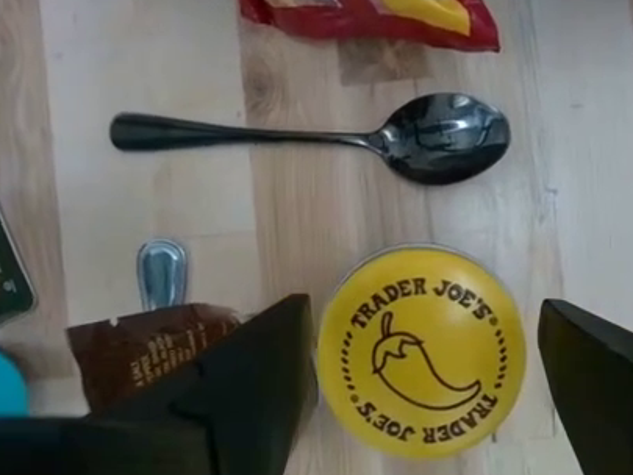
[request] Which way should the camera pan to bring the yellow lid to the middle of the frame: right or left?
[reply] right
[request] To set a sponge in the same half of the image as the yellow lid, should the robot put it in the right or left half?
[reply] right
